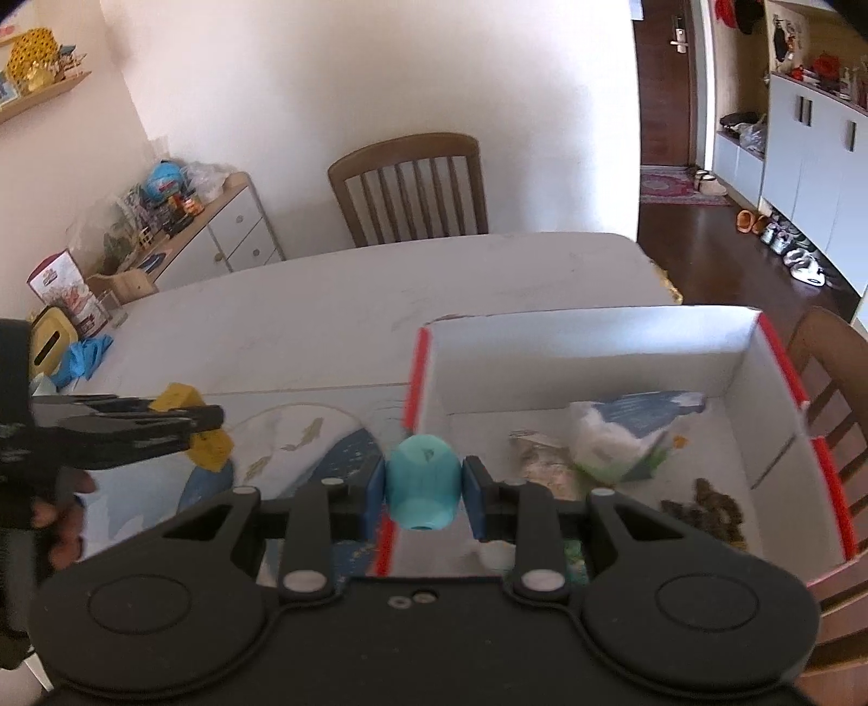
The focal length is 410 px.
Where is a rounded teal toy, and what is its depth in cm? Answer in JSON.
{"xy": [422, 484], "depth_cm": 12.1}
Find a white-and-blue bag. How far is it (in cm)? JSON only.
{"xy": [624, 435], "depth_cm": 23.6}
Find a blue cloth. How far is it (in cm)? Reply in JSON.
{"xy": [84, 356], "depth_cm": 61.2}
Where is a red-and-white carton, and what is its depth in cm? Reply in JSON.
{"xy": [597, 337], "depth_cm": 29.2}
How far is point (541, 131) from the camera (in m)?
1.024
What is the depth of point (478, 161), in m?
1.026
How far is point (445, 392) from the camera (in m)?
0.354
